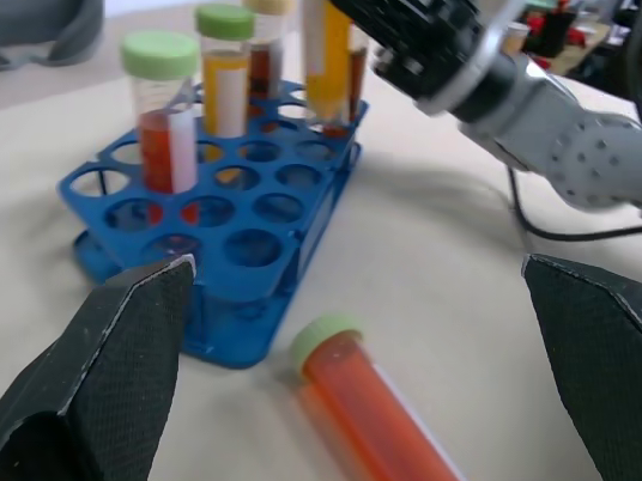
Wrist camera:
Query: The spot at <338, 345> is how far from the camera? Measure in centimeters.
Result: 20.4
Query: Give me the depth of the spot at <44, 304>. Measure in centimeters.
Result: 23.1
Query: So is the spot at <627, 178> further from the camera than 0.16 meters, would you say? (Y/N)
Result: Y
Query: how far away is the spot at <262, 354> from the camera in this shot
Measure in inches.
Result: 8.7
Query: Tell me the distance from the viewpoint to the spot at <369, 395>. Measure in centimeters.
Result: 18.6
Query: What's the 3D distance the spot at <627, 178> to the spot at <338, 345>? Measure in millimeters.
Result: 192
